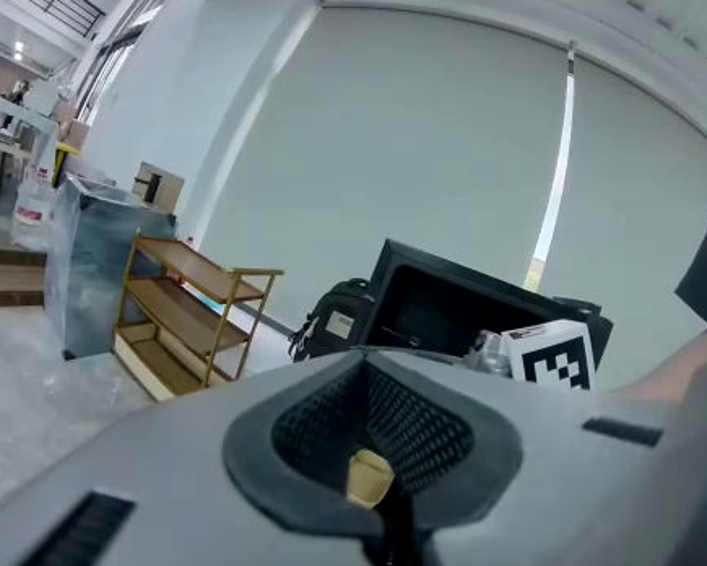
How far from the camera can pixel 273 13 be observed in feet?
3.210

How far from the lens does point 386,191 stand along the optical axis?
3.655 feet

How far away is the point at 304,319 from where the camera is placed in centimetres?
127.0

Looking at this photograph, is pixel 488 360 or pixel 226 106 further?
pixel 226 106

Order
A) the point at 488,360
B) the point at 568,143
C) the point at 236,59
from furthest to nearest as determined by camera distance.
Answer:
the point at 236,59
the point at 568,143
the point at 488,360

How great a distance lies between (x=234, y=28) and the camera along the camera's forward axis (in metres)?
1.058

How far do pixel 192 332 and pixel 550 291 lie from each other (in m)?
1.580

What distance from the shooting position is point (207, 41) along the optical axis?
1.123 meters

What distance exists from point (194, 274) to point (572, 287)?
1.682 m

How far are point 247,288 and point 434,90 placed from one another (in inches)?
54.29

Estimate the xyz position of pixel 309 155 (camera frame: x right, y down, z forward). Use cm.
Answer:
(-24.5, -68.4, 119.4)

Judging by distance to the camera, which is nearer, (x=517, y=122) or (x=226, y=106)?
(x=517, y=122)

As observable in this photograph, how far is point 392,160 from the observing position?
3.585ft

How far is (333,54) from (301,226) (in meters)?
1.136

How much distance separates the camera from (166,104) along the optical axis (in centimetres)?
122.1

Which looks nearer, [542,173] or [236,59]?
[542,173]

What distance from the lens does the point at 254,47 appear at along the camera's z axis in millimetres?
1022

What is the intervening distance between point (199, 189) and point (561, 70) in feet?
7.378

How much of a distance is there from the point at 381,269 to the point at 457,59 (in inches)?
56.04

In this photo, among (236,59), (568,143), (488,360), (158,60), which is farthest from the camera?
(158,60)

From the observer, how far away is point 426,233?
3.564 ft

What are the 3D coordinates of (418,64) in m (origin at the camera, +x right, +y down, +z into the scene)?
(0.369, -1.213, 1.005)

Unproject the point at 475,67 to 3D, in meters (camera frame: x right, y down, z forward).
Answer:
(0.686, -1.162, 0.932)
